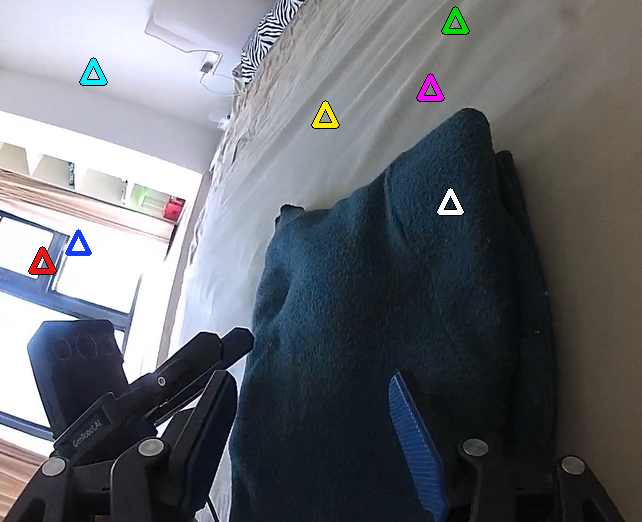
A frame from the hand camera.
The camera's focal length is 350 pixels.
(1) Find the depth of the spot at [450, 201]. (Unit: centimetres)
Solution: 14.7
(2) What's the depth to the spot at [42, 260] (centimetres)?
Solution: 222.2
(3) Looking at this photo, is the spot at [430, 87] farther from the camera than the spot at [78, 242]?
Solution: no
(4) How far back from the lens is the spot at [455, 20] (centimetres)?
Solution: 20.4
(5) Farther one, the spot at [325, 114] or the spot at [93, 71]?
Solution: spot at [93, 71]
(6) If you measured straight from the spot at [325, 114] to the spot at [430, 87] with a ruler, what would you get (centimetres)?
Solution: 19.3
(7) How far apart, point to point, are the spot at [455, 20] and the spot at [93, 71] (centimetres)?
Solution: 241.8
